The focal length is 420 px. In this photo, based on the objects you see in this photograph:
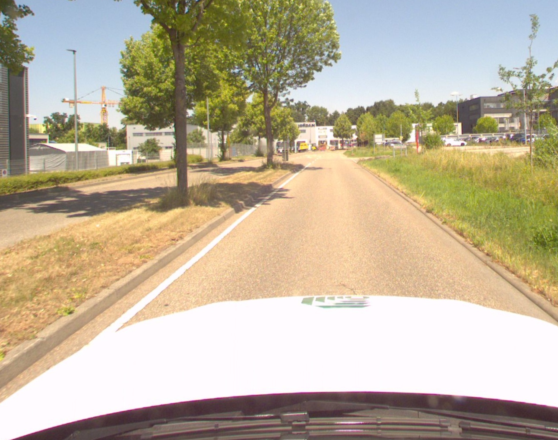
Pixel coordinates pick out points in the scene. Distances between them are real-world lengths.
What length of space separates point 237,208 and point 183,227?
222cm

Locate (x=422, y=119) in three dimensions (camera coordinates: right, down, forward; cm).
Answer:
(936, -633, 2569)

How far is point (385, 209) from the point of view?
30.3ft

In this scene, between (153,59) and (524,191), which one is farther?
(153,59)

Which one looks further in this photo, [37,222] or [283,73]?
[283,73]

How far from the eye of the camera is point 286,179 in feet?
58.6

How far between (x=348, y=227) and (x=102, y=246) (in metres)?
3.83

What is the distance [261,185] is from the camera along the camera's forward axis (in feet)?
46.4

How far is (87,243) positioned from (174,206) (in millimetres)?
2599

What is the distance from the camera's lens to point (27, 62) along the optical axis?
1280 centimetres

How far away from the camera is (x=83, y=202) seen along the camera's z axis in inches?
468

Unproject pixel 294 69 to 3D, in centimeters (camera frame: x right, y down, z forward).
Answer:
(86, -828, 2251)

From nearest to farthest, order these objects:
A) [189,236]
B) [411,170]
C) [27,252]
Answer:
[27,252] < [189,236] < [411,170]

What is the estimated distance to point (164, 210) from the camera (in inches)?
350

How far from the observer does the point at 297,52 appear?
18.8 m

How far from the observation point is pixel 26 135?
30.6 meters

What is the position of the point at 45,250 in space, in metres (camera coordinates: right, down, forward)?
(-3.06, 0.35, 6.18)

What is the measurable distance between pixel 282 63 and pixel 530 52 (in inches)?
446

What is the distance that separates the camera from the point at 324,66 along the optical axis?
21.6 metres

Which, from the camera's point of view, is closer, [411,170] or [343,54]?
[411,170]

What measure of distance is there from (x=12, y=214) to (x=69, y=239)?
4407 millimetres

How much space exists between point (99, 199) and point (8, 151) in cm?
2147

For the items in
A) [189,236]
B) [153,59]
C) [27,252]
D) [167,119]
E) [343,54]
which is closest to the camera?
[27,252]
